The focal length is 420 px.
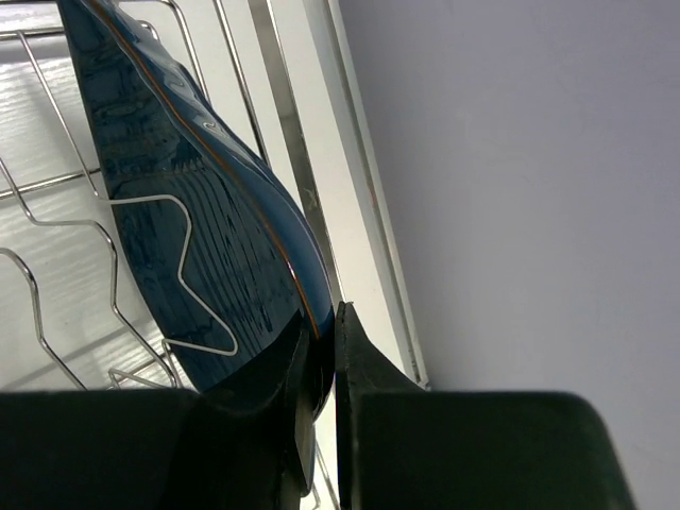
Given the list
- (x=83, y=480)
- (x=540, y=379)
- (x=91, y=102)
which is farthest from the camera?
(x=540, y=379)

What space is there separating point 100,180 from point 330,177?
17.2 centimetres

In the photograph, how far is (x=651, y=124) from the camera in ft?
0.816

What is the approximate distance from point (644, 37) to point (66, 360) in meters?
0.373

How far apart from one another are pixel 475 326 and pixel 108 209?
1.123 ft

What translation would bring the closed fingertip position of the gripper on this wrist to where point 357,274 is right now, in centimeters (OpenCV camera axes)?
(1.9, -0.4, 23.4)

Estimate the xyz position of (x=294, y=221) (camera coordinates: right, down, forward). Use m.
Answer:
(-0.014, -0.011, 0.125)

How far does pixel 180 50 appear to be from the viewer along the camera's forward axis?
0.848ft

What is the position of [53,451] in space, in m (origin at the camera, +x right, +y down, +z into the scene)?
(-0.021, 0.014, 0.031)

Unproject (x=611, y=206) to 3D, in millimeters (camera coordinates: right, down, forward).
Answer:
(185, -35, 285)

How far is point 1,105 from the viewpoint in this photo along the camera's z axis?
0.676ft

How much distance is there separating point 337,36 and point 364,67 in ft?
0.124

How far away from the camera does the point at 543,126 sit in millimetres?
294

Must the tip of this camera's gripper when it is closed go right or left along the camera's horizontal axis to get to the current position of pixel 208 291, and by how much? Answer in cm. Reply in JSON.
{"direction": "left", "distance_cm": 5.4}

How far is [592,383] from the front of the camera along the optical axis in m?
0.359

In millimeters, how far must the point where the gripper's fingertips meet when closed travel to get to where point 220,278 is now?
55

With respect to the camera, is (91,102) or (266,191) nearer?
(266,191)

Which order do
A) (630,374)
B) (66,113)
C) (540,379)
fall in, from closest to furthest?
1. (66,113)
2. (630,374)
3. (540,379)

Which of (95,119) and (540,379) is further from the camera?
(540,379)

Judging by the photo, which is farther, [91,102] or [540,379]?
[540,379]

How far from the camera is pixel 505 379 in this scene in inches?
17.04

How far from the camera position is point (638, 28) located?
0.767ft

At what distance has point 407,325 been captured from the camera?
47.2cm

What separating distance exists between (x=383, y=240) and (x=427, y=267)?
0.054m

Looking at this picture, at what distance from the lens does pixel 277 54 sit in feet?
1.000

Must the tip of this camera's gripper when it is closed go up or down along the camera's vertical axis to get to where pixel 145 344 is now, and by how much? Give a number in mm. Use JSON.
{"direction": "down", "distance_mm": 35}

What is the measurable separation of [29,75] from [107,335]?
145mm
